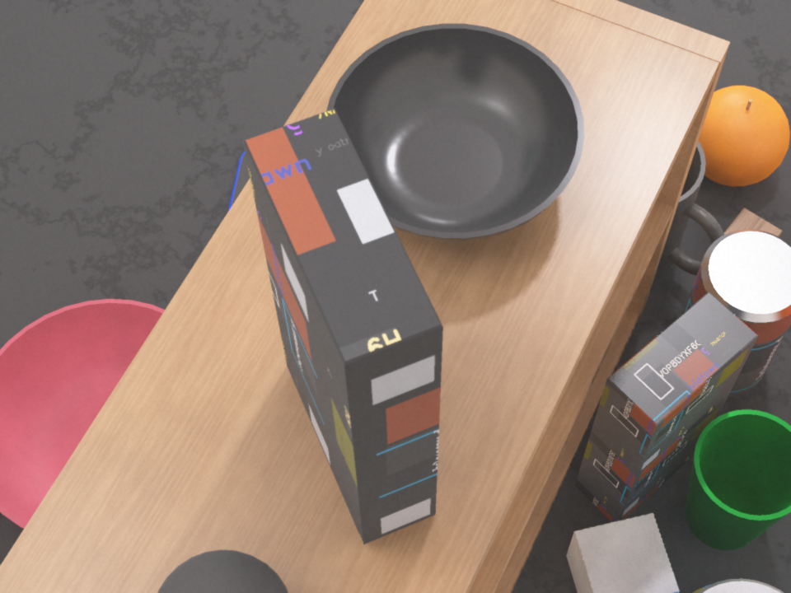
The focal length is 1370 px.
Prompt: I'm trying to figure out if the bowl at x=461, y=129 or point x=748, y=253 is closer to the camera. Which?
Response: The bowl at x=461, y=129.

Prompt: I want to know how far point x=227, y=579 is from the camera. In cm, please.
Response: Around 52.4 cm.

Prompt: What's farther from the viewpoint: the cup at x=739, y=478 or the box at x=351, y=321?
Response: The cup.

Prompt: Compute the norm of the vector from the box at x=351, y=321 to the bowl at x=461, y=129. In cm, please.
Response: Around 27.0 cm.

